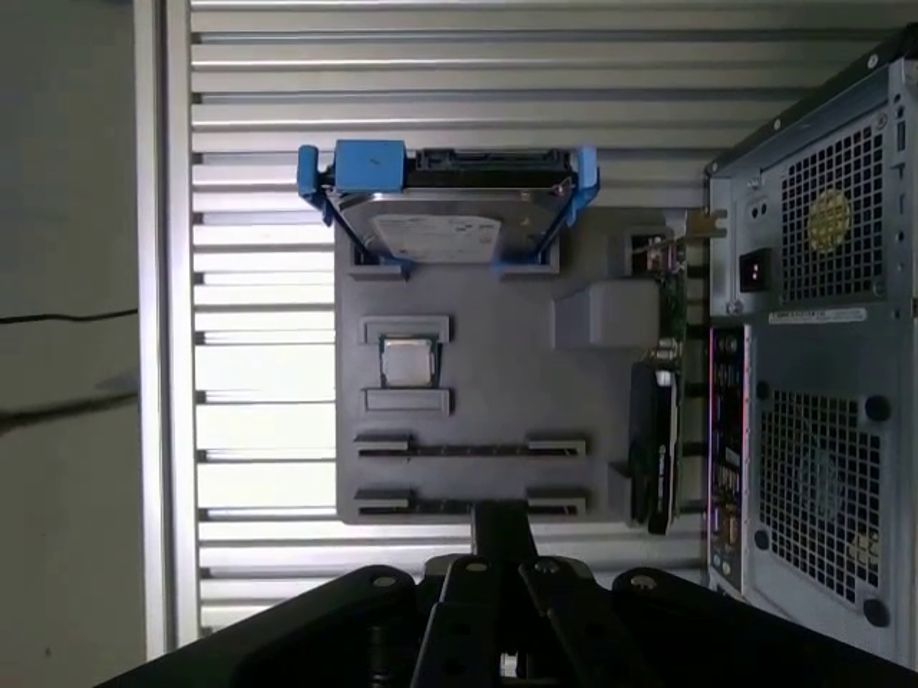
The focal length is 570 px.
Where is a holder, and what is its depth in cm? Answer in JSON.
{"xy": [494, 387], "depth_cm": 37.1}
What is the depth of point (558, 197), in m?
0.23
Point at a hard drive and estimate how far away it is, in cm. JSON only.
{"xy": [438, 224], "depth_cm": 26.2}
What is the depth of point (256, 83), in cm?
37.5
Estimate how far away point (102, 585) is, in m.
1.18
